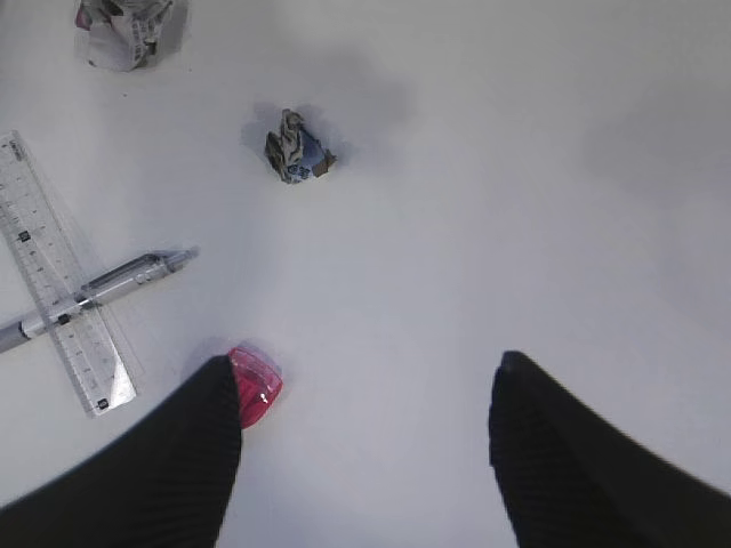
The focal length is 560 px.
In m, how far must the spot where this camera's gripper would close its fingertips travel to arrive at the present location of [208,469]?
0.037

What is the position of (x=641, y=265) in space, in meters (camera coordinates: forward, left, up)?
(0.341, -0.165, -0.008)

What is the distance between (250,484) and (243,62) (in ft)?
0.794

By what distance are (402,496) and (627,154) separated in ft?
0.799

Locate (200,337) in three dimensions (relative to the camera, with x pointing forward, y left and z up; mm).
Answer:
(321, 95, -49)

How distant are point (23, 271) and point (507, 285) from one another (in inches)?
10.76

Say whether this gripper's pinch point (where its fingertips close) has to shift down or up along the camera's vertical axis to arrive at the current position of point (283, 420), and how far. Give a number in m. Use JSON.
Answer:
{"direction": "down", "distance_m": 0.073}

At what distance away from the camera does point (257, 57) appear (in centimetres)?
31.8

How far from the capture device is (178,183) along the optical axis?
317mm

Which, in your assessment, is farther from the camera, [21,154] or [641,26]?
[641,26]

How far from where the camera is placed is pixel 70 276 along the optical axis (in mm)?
310

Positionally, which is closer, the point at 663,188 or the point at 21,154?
the point at 21,154

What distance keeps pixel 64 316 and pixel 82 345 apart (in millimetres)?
19

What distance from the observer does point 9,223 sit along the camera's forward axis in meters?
0.308

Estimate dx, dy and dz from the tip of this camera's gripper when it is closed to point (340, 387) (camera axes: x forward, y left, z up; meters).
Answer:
(0.207, 0.014, -0.054)

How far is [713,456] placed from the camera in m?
0.348

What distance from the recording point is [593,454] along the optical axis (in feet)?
0.259

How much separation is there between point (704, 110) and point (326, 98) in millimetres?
227

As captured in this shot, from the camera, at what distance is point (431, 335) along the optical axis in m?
0.332

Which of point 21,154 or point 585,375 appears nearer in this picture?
point 21,154

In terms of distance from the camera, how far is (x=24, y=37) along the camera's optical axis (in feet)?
1.007

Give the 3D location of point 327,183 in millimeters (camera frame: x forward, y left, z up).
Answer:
(324, 23, 40)

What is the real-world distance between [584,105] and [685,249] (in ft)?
0.351

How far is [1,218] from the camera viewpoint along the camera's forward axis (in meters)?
0.308

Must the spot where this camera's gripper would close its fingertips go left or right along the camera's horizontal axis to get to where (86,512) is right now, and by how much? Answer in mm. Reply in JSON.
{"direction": "left", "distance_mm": 32}
